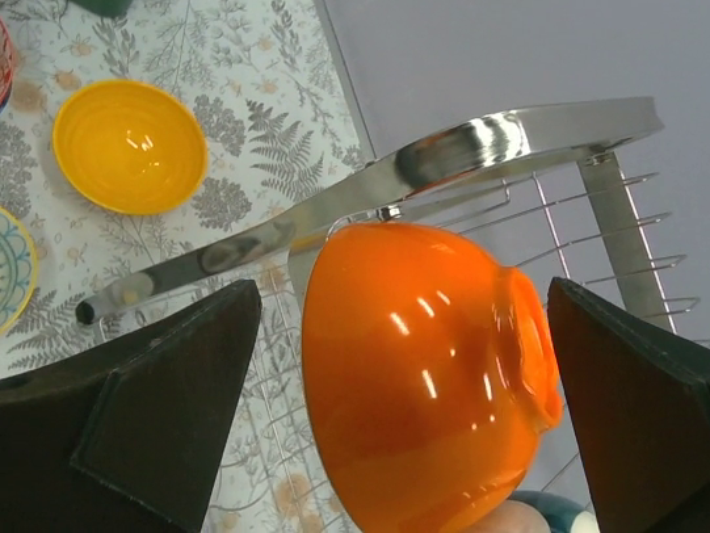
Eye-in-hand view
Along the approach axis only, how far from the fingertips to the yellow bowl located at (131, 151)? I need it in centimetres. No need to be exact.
Around 28 cm
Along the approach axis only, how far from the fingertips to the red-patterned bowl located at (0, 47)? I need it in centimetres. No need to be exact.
Around 26 cm
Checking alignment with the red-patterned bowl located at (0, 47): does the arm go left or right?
Left
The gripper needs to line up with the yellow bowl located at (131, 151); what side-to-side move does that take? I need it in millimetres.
262 mm left
